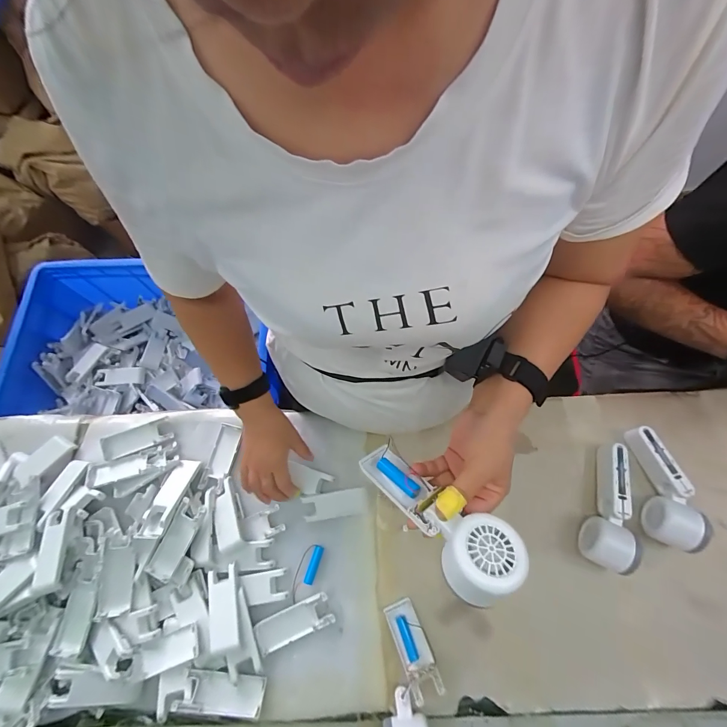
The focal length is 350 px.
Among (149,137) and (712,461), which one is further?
(712,461)

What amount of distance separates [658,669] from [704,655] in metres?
0.062

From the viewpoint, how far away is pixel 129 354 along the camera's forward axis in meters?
0.785

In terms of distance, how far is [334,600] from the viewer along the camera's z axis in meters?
0.480

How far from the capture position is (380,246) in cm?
21.9

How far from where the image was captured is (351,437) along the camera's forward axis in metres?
0.579

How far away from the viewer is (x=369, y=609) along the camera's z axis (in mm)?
472

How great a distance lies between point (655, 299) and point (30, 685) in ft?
3.161

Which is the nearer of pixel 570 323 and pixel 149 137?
pixel 149 137

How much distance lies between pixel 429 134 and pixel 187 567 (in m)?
0.566

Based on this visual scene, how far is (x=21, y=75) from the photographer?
106.8cm

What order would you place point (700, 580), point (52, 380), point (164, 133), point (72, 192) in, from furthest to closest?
point (72, 192) > point (52, 380) > point (700, 580) > point (164, 133)

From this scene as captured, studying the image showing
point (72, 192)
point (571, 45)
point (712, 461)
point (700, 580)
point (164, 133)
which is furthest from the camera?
point (72, 192)

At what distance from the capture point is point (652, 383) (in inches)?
27.82

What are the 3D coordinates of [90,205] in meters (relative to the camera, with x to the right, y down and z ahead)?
(-0.992, -0.573, 1.260)

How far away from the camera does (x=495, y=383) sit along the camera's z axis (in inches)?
13.41

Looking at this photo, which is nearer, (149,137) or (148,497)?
(149,137)

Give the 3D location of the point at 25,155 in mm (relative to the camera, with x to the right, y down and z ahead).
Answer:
(-1009, -620, 1035)

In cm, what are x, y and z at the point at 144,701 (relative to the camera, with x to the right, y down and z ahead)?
(-28.3, 43.7, 44.9)

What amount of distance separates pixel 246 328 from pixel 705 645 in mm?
719

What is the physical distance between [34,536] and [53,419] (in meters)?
0.197

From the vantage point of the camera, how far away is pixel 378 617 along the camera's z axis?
0.469 metres

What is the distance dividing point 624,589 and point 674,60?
1.924ft
